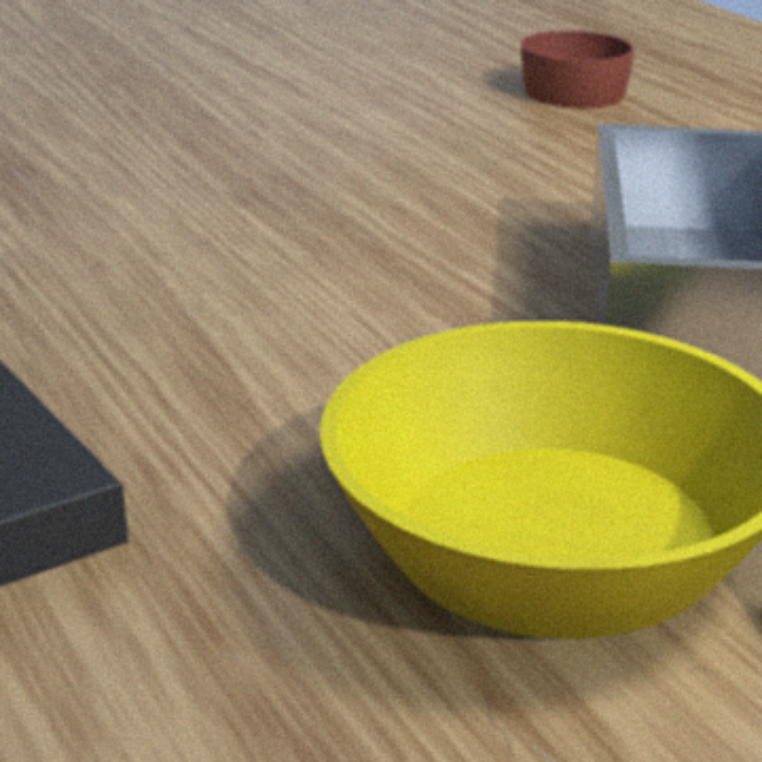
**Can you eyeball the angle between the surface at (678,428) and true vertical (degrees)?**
30

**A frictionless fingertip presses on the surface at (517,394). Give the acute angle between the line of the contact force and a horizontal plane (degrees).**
30

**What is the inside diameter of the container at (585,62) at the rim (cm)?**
5

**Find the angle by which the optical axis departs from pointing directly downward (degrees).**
62

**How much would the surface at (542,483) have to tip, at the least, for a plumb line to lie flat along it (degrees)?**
90

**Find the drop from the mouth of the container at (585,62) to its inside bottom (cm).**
2

